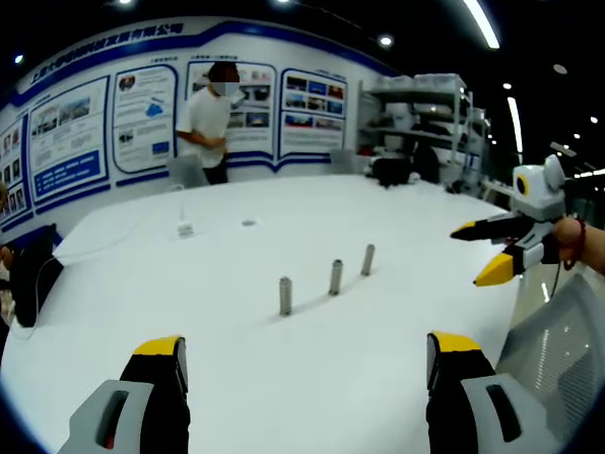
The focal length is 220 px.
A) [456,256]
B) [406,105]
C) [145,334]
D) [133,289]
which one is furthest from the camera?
[406,105]

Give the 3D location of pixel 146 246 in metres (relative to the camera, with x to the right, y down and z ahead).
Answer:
(-0.376, 0.042, 0.419)

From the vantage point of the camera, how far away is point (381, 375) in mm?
183

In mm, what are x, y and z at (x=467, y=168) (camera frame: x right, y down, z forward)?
(2205, -819, 2183)

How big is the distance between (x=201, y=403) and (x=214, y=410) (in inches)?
0.63

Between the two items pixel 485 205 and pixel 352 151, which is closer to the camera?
pixel 485 205

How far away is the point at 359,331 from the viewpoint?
24.7cm

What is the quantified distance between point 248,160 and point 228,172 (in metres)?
0.241

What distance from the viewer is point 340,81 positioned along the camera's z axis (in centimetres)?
234.9

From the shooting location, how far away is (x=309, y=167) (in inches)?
103.39

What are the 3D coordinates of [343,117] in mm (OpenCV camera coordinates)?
(545, -1469, 2576)

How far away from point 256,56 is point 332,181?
179.1 cm

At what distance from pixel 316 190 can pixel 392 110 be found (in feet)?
9.562

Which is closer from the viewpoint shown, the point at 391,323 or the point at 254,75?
the point at 391,323

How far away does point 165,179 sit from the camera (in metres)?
1.792

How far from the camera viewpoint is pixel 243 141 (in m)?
2.089

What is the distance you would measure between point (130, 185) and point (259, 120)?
4.936 feet

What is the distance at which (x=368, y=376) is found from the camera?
18.4 centimetres

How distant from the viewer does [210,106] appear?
4.542 ft

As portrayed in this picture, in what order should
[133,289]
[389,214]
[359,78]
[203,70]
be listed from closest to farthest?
[133,289], [389,214], [203,70], [359,78]

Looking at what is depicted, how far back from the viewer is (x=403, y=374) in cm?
18.0

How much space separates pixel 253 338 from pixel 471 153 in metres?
3.457

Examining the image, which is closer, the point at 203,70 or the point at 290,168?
the point at 203,70
